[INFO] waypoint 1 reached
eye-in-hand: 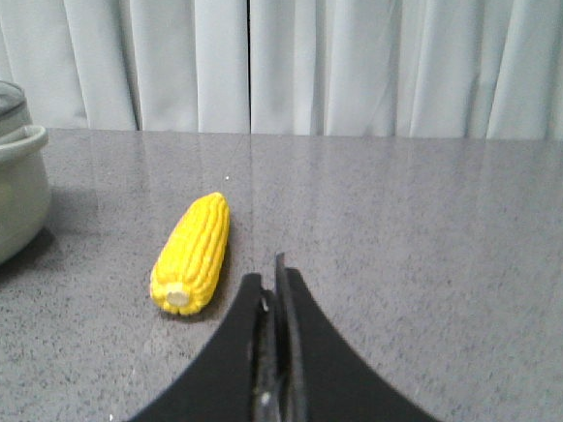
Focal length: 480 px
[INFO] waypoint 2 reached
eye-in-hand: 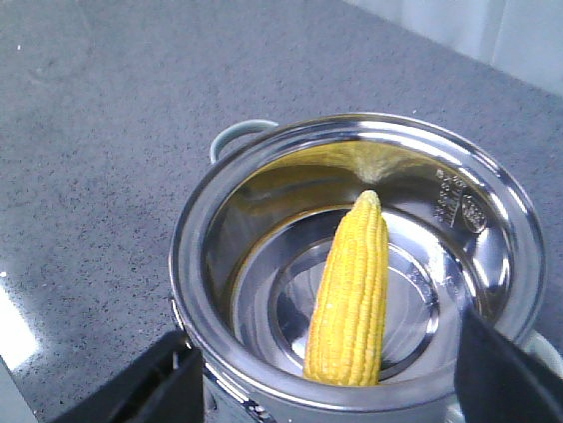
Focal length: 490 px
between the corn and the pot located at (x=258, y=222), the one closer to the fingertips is the corn.
